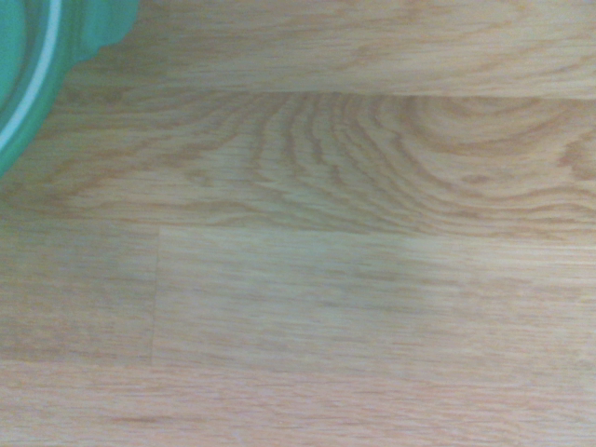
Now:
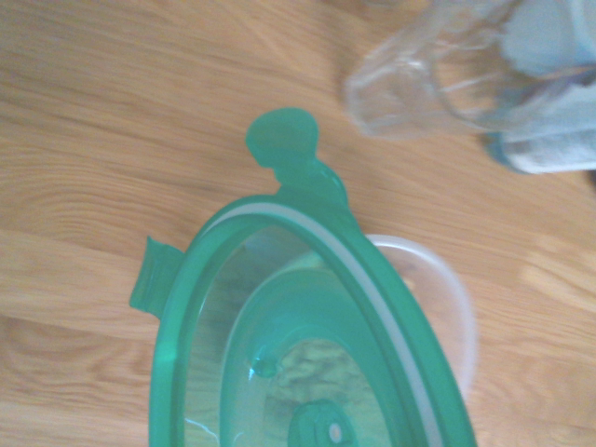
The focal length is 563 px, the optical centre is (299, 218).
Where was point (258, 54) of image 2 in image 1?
out of view
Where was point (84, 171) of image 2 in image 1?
out of view
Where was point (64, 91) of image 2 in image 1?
out of view
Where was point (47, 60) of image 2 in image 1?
out of view
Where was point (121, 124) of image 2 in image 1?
out of view
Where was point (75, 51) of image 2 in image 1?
out of view
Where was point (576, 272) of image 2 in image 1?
out of view
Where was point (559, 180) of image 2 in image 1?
out of view
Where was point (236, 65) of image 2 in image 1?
out of view
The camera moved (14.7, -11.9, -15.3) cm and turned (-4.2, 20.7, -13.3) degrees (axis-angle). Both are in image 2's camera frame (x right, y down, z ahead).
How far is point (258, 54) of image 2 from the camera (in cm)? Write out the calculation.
Same point in image 1: out of view, so can't triangulate
Estimated depth ≈ 39.6 cm
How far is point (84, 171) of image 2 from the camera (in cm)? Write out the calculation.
Same point in image 1: out of view, so can't triangulate
Estimated depth ≈ 36.7 cm
